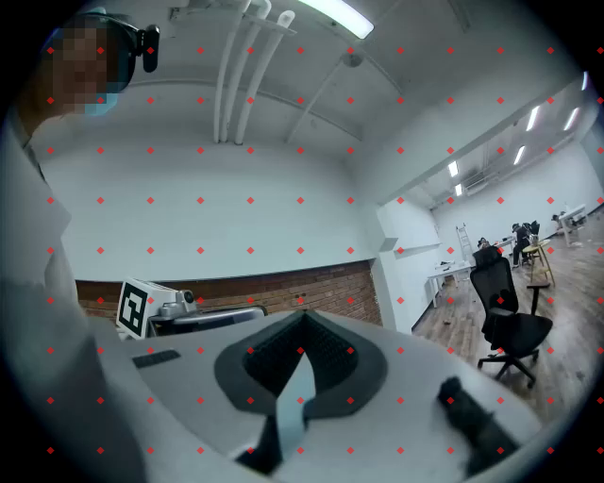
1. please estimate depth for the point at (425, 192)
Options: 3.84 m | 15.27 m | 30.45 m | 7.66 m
3.84 m
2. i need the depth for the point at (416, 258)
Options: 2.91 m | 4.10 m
2.91 m
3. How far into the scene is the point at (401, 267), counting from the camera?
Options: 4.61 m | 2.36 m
2.36 m
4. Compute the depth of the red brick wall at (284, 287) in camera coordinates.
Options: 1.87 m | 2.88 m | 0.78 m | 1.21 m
1.21 m
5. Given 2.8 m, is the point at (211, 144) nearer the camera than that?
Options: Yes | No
Yes
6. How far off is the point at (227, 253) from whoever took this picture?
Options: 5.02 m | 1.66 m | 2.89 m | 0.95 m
0.95 m
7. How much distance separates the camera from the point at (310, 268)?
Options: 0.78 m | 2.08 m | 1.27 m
1.27 m
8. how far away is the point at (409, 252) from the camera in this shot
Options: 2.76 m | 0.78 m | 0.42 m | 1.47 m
2.76 m
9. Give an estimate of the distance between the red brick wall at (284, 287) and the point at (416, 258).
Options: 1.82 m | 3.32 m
3.32 m
